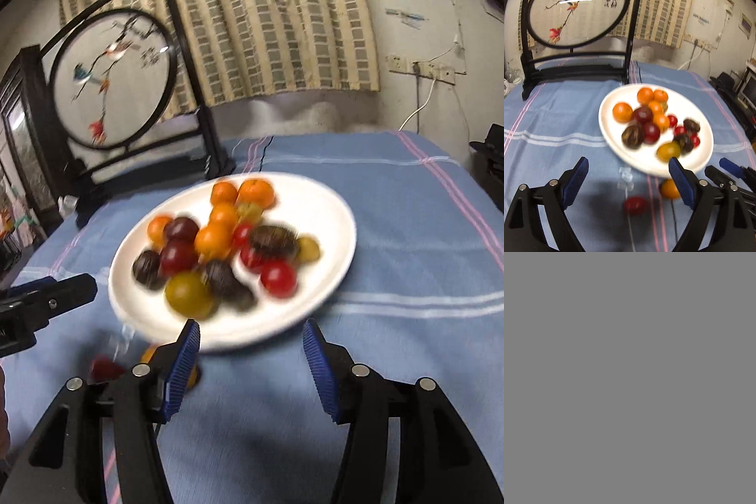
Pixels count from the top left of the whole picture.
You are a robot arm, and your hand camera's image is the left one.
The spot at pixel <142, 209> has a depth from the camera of 40.4 centimetres.
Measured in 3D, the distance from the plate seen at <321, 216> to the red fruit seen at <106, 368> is 25.8 centimetres.
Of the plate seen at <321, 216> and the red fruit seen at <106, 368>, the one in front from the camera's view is the red fruit.
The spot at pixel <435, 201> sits 24.8 centimetres from the camera.
